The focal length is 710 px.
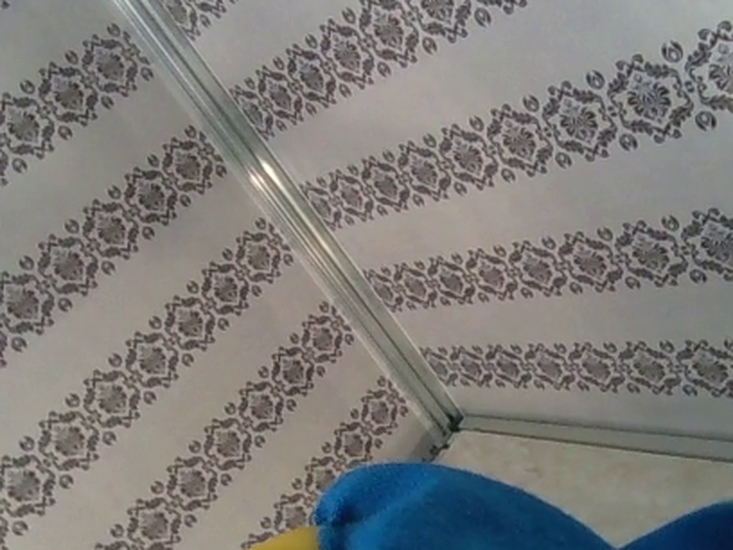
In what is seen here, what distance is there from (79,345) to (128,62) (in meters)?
0.314

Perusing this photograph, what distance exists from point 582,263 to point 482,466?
11.92 inches

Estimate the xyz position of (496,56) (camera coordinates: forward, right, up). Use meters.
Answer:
(0.572, 0.102, 0.173)

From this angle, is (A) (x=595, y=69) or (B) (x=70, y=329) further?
(B) (x=70, y=329)

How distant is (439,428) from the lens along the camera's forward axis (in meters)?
0.974

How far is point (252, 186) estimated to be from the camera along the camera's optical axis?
2.760 feet

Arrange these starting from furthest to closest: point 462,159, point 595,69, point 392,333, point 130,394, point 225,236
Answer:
point 392,333, point 225,236, point 130,394, point 462,159, point 595,69

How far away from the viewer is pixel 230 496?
31.57 inches

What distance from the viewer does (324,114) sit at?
29.04 inches

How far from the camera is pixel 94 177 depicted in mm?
736

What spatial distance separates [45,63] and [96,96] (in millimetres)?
58

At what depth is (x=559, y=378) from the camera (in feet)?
2.619

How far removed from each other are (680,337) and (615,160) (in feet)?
0.617

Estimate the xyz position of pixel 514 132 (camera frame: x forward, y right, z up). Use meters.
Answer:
(0.611, 0.125, 0.121)

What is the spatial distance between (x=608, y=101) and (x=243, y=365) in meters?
0.492

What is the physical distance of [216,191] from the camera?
0.821m

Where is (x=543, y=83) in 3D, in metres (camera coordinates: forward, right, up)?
(0.563, 0.137, 0.149)

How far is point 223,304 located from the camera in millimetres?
815

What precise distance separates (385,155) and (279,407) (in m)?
0.331

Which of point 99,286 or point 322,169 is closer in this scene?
point 99,286

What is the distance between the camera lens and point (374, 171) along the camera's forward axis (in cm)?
75.1

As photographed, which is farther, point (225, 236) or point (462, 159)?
point (225, 236)

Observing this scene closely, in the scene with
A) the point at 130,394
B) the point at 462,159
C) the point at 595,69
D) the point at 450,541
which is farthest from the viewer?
the point at 130,394
